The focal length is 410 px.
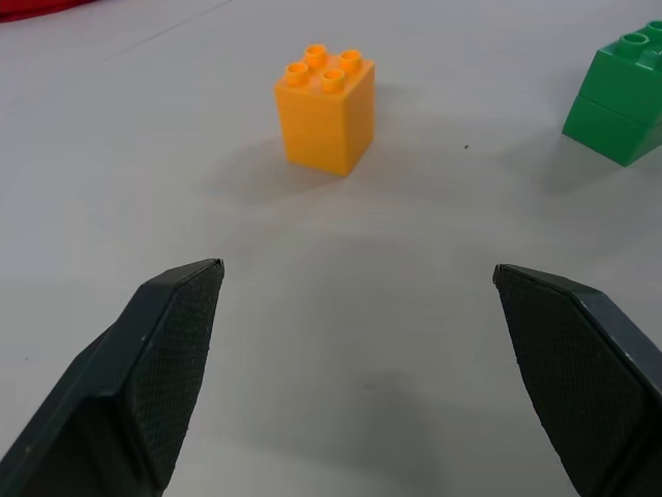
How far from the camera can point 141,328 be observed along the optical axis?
64 mm

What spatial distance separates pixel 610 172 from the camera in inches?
6.98

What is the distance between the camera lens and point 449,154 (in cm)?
19.1

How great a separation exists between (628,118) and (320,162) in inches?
5.18

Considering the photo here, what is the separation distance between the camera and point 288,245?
0.536 ft

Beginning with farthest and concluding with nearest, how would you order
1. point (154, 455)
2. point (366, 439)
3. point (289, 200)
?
point (289, 200) > point (366, 439) > point (154, 455)

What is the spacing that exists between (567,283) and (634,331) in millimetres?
17

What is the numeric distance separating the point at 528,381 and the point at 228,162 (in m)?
0.165

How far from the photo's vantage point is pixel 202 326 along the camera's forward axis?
0.281ft

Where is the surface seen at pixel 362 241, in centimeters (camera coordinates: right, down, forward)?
(1.2, -0.3, 16.1)

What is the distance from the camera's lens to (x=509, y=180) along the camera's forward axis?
0.178 metres

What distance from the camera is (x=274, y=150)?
8.08 inches

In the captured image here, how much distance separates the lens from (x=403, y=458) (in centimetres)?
10.4

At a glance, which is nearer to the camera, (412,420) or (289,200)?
(412,420)

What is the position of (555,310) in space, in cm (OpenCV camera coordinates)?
(4.2, 1.1, 7.6)

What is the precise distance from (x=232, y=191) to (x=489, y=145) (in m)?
0.123

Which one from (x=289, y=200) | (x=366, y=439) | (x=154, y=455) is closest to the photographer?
(x=154, y=455)

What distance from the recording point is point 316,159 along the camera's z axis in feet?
0.618

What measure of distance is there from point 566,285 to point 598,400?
0.88 inches

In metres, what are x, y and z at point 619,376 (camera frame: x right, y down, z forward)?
(0.043, 0.019, 0.060)

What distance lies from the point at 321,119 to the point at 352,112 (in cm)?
1.3

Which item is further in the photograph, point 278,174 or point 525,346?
point 278,174

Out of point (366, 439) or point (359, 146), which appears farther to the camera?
point (359, 146)
